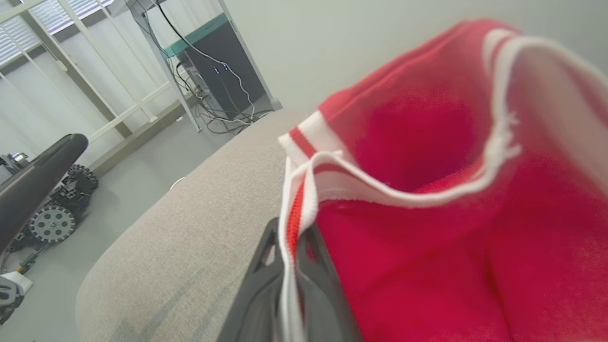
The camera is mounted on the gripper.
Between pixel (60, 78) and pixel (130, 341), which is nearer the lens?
That's pixel (130, 341).
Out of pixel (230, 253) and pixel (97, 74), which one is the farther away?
My answer is pixel (97, 74).
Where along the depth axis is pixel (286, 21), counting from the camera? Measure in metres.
0.820 m.
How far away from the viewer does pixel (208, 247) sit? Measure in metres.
That's 0.316 m.
